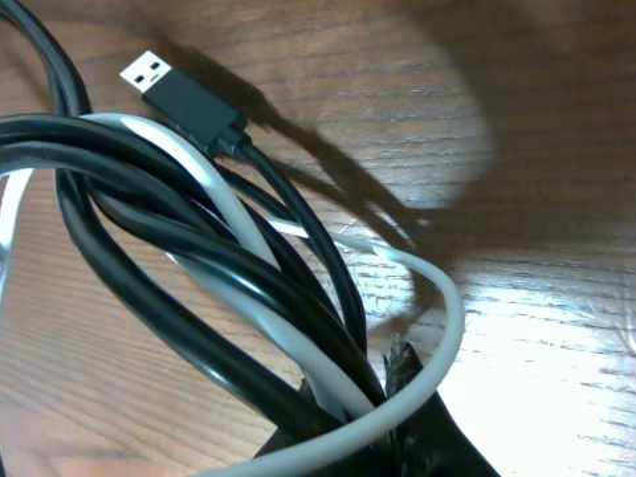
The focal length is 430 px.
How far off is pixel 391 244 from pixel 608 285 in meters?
0.054

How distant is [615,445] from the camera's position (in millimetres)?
104

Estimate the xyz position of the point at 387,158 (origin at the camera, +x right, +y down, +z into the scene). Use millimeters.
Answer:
(18, -21, 111)

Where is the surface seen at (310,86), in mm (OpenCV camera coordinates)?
(-2, -41, 116)

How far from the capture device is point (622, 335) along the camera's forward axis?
9.6 centimetres

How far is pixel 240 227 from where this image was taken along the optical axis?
0.246 ft

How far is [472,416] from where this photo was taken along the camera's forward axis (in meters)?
0.122

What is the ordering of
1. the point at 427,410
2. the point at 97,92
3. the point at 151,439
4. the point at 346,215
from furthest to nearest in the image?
the point at 151,439 > the point at 97,92 > the point at 346,215 > the point at 427,410

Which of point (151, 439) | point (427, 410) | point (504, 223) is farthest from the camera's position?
point (151, 439)

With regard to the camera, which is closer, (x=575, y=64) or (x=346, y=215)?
(x=575, y=64)

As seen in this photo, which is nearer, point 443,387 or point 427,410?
point 427,410

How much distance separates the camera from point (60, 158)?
2.97 inches

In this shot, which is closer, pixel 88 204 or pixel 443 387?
pixel 88 204

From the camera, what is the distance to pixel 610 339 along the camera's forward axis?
97 millimetres

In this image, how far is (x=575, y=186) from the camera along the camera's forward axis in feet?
0.300

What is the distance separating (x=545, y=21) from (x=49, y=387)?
0.915 ft

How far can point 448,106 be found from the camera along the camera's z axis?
0.328ft

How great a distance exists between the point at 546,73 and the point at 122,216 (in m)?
0.088

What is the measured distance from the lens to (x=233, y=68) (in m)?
0.126

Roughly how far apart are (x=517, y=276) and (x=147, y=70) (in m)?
0.116

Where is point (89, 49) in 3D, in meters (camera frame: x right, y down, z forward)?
(-0.077, -0.064, 0.152)

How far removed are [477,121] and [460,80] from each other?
0.034 ft
